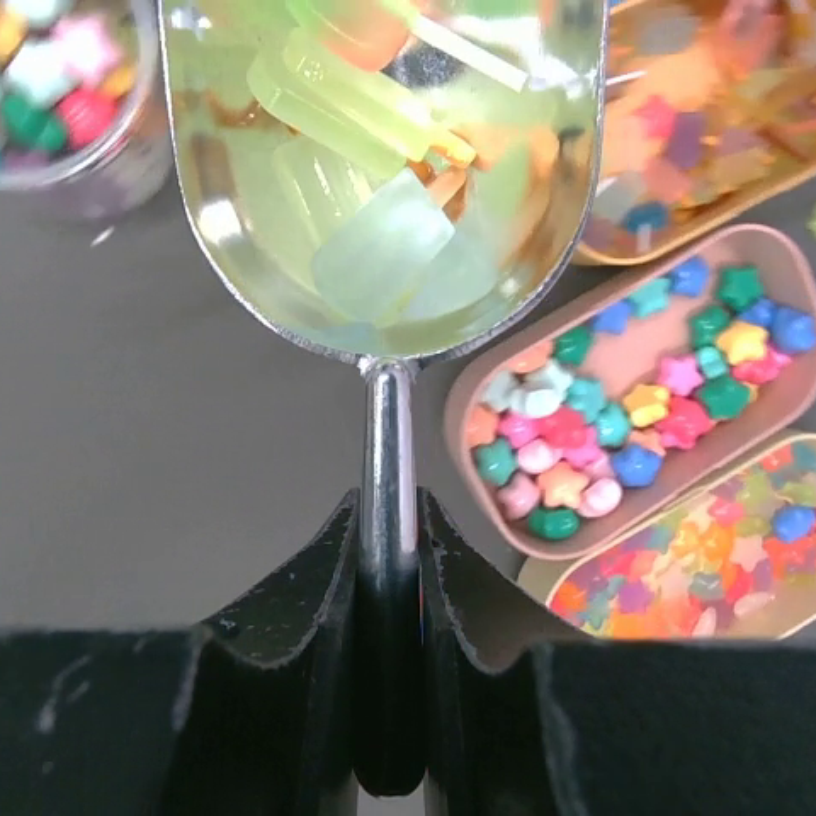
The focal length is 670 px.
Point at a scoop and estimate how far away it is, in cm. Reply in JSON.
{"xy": [385, 255], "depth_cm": 10.4}
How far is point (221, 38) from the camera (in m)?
0.10
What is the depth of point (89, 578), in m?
0.30
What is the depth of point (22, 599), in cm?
30.0
